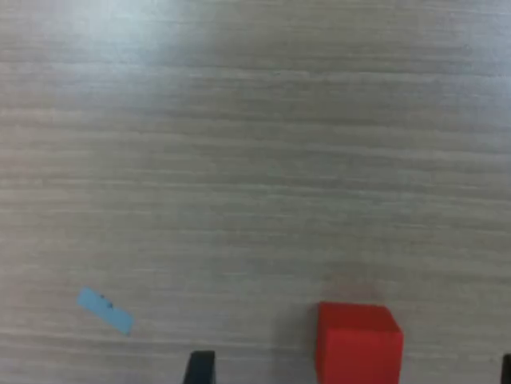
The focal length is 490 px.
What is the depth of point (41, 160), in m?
0.183
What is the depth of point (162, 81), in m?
0.177
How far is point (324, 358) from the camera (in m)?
0.165
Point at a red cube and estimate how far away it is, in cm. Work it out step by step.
Position in the image: (359, 351)
Edge pixels: (317, 342), (403, 347)
Size in pixels = sqrt((403 - 317)**2 + (347 - 342)**2) = 86 px
Real size ~ 3.0 cm
Distance from the camera = focal length * real size / size in pixels = 490 * 3.0 / 86 = 17.1 cm
